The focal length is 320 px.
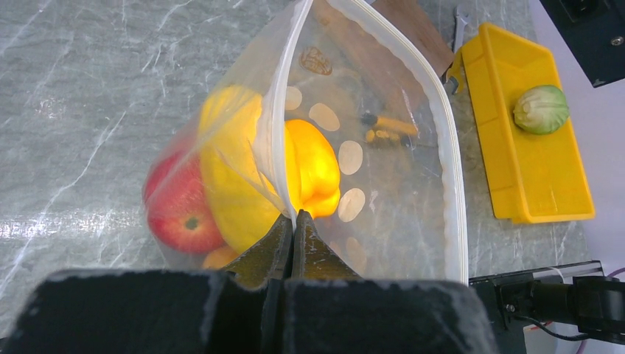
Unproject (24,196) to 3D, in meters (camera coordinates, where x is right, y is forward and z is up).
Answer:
(-0.243, 0.267, -0.015)

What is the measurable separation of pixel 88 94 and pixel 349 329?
366 millimetres

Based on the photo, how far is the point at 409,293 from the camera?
0.108 ft

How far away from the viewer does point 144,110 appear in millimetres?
327

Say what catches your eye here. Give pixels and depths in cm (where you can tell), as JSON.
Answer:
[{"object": "zip-top bag", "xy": [390, 199]}, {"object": "yellow pepper", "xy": [315, 166], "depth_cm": 23.0}, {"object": "zipper", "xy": [278, 103], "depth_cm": 12.7}]

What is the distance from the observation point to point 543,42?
822 millimetres

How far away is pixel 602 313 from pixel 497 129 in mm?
307

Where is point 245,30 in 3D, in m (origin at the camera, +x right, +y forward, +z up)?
(-0.085, 0.405, 0.190)

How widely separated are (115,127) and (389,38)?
0.27m

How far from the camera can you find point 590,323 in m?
0.45

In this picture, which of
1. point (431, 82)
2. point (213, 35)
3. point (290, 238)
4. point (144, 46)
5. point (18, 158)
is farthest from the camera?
point (213, 35)

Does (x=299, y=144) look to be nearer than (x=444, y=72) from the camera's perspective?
Yes

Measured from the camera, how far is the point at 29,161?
0.895 ft

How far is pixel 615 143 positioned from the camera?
0.68 metres

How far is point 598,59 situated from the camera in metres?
0.24

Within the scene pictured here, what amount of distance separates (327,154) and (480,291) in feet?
1.36

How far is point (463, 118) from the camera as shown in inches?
23.08

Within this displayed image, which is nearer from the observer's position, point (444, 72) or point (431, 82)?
point (431, 82)
